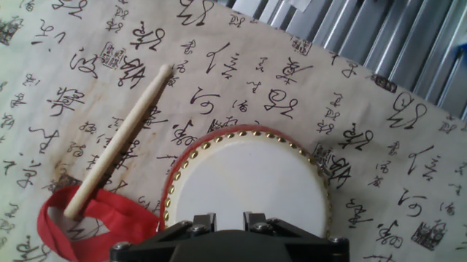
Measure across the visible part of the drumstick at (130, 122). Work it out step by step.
Real span ≈ 22.6 cm
Edge pixels: (67, 216), (169, 66)
Span in pixels = √((169 - 67)² + (216 - 66)²) = 181 px
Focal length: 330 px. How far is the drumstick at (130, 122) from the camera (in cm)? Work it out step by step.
Depth = focal length · real span / span in pixels = 330 · 22.6 / 181 = 41.2 cm
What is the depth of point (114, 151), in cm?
41.4
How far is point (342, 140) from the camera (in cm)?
42.8
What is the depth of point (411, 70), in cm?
45.8
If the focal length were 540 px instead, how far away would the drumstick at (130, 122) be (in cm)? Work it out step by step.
Depth = focal length · real span / span in pixels = 540 · 22.6 / 181 = 67.4 cm
